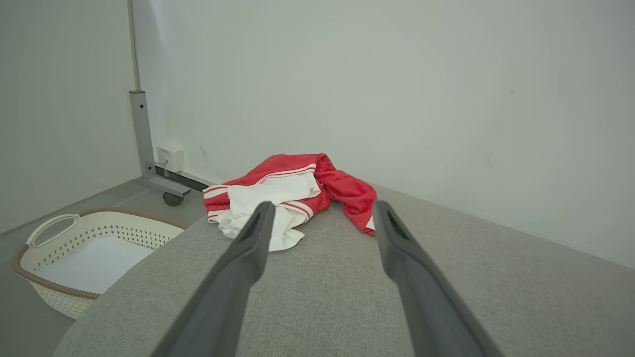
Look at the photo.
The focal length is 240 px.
Depth estimate for the point at x=412, y=193, please. [cm] No need to be exact. Spell it out.
sixty-seven centimetres

Distance of the point at x=285, y=22 from the lens in cm? No need to be exact. Spell it out.
sixty-four centimetres

Say which is more distant from the camera: the point at x=282, y=300 or the point at x=381, y=218.
the point at x=282, y=300

